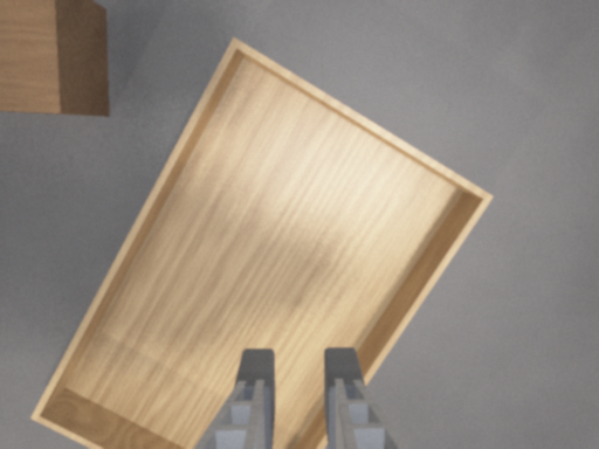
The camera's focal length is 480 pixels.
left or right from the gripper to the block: Left.
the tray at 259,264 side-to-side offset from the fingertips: Left 0.017 metres.
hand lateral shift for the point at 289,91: Left 0.004 metres.
